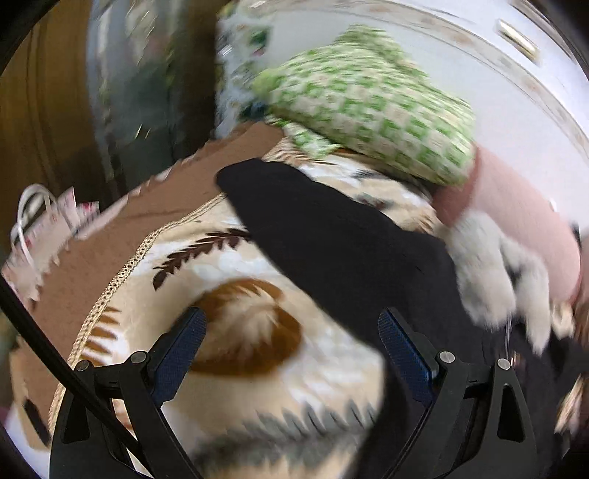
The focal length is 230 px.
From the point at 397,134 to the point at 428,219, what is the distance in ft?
0.63

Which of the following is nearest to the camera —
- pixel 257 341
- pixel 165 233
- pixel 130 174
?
pixel 257 341

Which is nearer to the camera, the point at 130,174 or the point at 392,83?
the point at 392,83

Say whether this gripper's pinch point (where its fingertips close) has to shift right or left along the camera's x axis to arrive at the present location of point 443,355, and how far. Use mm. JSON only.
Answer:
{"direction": "right", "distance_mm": 57}

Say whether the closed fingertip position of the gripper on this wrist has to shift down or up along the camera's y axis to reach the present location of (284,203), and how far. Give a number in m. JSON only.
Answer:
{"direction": "up", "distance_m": 0.092}

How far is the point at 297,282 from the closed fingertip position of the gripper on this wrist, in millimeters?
119

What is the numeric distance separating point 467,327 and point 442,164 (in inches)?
11.72

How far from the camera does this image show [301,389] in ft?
0.57

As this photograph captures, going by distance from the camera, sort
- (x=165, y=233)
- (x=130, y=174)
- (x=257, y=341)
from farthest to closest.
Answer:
(x=130, y=174) > (x=165, y=233) > (x=257, y=341)

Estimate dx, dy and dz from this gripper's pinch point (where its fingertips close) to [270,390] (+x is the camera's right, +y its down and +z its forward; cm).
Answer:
(-1.9, 8.9, 3.5)

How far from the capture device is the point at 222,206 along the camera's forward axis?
1.086ft

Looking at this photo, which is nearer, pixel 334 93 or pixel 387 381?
pixel 387 381

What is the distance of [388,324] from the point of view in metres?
0.10

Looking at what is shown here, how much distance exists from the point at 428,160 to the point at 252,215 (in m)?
0.35

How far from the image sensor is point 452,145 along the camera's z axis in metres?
0.33

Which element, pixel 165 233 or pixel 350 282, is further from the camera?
pixel 165 233

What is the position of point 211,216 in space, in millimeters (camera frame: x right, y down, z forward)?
(-115, -41, 305)

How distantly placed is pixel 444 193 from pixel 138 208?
2.078 ft

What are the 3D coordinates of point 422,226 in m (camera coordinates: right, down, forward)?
(0.257, -0.038, 0.396)

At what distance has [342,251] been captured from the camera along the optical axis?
25.4cm

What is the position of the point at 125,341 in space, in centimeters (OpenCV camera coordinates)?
(-16.5, 9.4, 16.4)

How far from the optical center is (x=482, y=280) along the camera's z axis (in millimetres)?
260

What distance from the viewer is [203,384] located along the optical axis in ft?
0.53

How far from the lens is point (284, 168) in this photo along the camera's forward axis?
35.1cm

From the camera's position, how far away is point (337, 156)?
486 mm

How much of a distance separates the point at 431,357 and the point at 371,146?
0.44 metres

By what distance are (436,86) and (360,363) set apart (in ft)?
2.60
